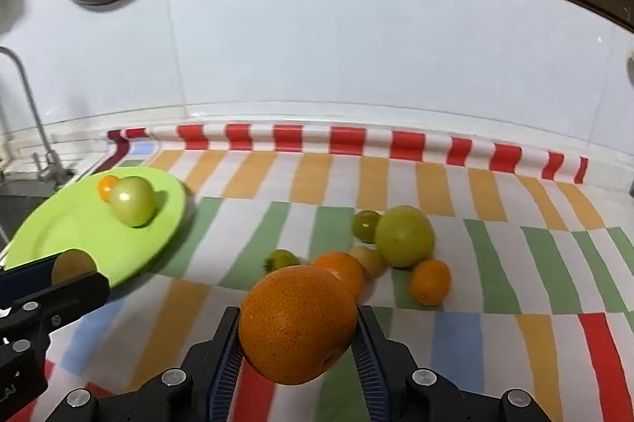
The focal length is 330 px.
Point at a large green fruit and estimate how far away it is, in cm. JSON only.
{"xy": [405, 237], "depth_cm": 23.4}
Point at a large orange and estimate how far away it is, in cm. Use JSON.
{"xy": [339, 264], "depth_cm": 22.1}
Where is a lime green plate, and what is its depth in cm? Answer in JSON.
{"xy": [73, 218], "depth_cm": 32.6}
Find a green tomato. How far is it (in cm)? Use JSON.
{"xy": [133, 197], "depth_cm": 28.8}
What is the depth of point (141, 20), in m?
0.347
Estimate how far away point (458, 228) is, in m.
0.292
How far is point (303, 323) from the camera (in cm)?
9.4
